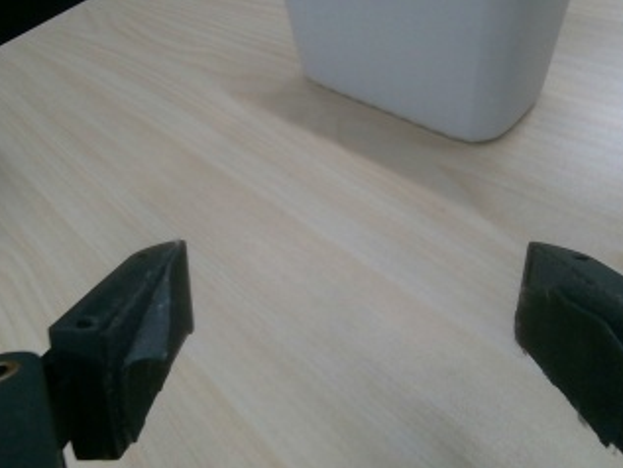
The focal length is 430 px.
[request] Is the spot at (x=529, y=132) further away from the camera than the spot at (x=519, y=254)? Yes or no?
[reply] yes
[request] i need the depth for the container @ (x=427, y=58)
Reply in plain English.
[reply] Depth: 19.9 centimeters.
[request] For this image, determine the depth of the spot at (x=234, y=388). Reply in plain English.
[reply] It's about 17.1 centimeters away.
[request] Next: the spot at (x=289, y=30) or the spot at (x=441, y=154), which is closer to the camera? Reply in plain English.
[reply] The spot at (x=441, y=154) is closer.
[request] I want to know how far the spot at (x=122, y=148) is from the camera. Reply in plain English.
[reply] It's 27.8 centimeters away.
